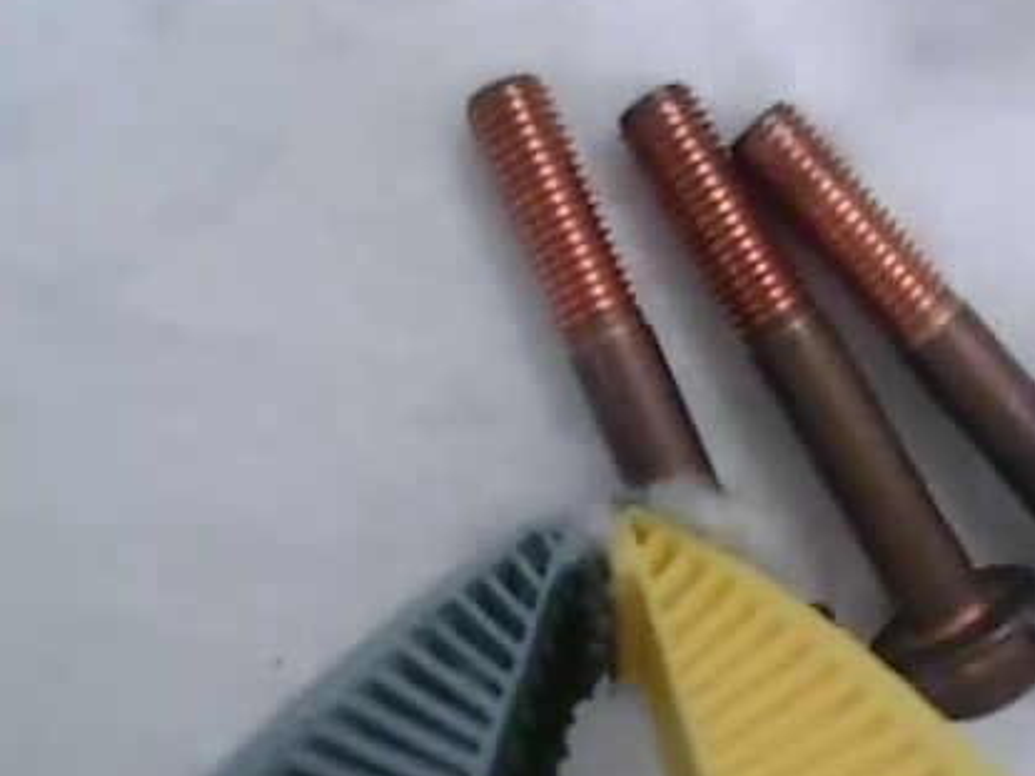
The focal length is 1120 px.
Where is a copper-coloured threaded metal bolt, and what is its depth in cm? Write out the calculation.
Position in the image: (572, 288)
Endpoints: (496, 81), (669, 477)
Apparent size = √((669 - 496)² + (477 - 81)²) = 432 px
True size ≈ 4.6 cm
Depth = focal length · true size / apparent size = 1120 · 4.6 / 432 = 11.9 cm
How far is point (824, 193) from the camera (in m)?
0.121
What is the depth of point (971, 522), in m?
0.133
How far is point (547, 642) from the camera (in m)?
0.105
